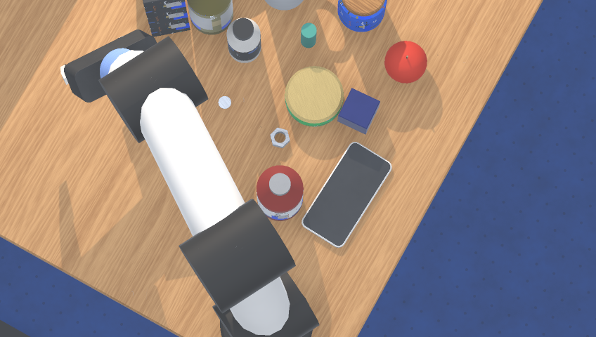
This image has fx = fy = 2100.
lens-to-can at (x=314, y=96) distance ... 3.04 m
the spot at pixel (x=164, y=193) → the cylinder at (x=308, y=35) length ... 0.31 m
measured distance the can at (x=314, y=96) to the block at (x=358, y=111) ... 0.07 m
